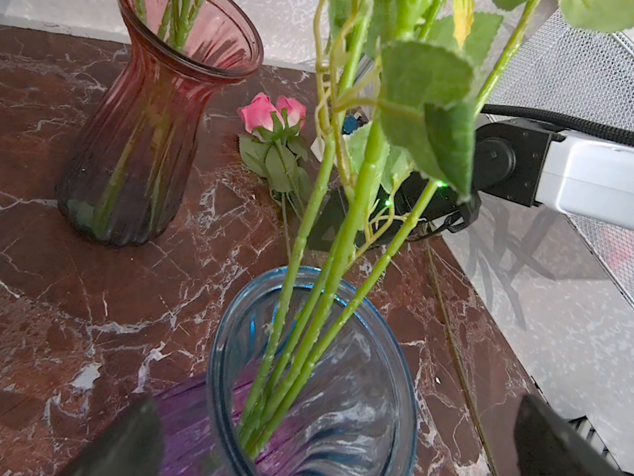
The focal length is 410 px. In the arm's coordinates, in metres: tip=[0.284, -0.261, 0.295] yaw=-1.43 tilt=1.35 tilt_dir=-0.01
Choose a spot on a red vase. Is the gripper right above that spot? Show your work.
Red vase: pixel (157, 105)
Spot straight below the gripper: below the picture
Offset right in the picture ≈ -0.075 m
Offset up in the picture ≈ 0.220 m
Picture right, in the arm's axes = (cos(yaw), sin(yaw)) = (cos(-1.43), sin(-1.43)) = (0.140, -0.990)
Picture up, in the arm's axes = (-sin(yaw), cos(yaw)) = (0.990, 0.140)
Move = offset right × picture right + offset up × picture up = -0.075 × (0.140, -0.990) + 0.220 × (0.990, 0.140) = (0.207, 0.105) m
Target = tip + move = (0.284, -0.261) + (0.207, 0.105) = (0.491, -0.156) m
Length of the move = √(0.207² + 0.105²) = 0.232 m
Lined up (within 0.02 m)? 0.232 ≥ 0.02, so no
